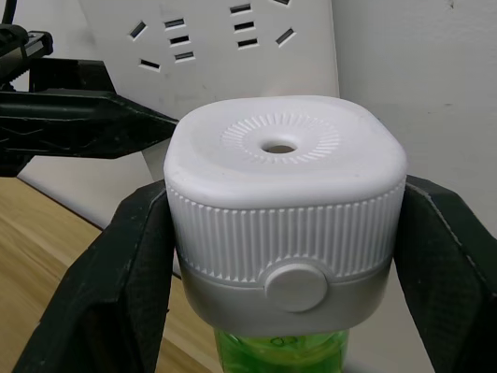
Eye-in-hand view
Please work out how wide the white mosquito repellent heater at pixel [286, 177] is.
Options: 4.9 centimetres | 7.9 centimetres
4.9 centimetres
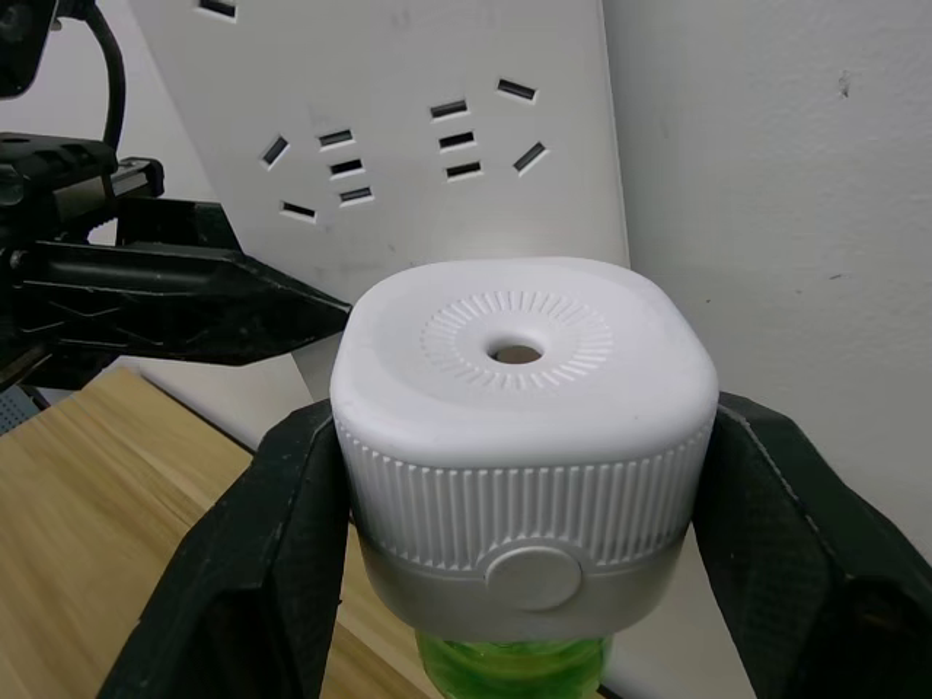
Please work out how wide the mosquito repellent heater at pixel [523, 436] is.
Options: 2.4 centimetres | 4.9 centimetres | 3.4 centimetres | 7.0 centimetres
4.9 centimetres
